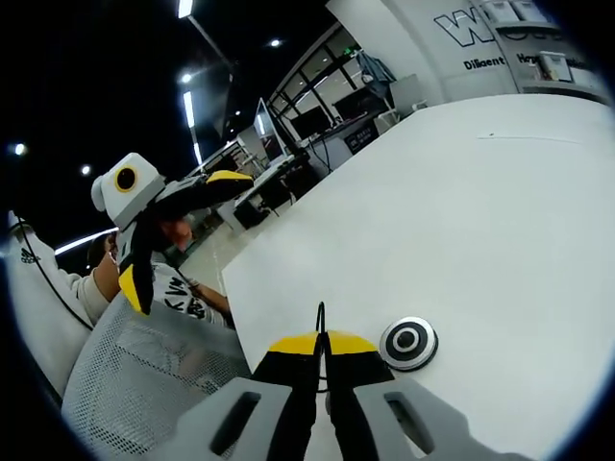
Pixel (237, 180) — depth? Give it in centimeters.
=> 16.2
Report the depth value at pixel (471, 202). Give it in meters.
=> 0.199
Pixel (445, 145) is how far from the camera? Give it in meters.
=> 0.358
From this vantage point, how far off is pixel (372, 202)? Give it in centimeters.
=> 34.7
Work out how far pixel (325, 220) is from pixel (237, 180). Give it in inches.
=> 9.9
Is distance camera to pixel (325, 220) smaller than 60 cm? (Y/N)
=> Y
